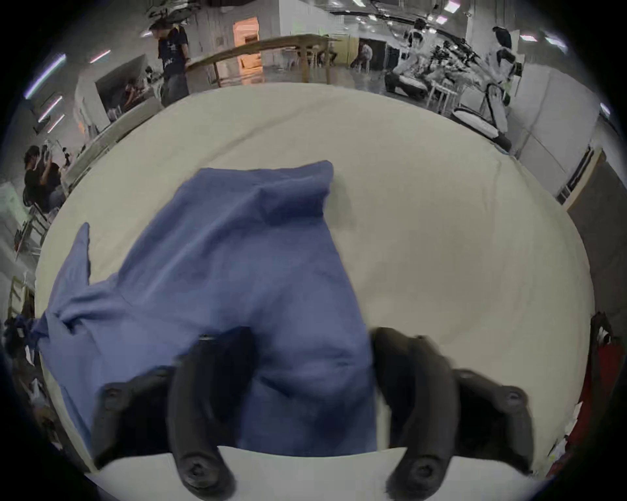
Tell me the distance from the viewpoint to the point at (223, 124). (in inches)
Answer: 10.8 in.
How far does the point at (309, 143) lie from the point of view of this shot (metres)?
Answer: 0.215 m.
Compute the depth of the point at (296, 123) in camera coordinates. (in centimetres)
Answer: 25.2 cm.
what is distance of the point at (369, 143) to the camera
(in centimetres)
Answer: 21.8 cm.
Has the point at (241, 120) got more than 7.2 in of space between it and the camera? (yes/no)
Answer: Yes.
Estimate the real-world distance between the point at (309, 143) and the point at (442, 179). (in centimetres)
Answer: 17.8 cm.
